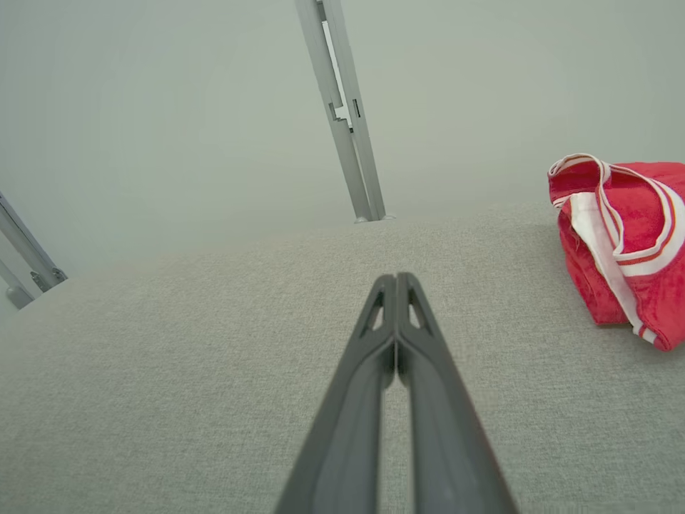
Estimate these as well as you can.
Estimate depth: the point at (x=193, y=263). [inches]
21.6

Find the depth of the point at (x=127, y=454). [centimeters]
28.3

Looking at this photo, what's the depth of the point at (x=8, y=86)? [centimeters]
86.8

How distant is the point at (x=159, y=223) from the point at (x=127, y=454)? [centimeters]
81.6

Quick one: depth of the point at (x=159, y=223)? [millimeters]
994

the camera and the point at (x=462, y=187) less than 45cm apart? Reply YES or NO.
NO

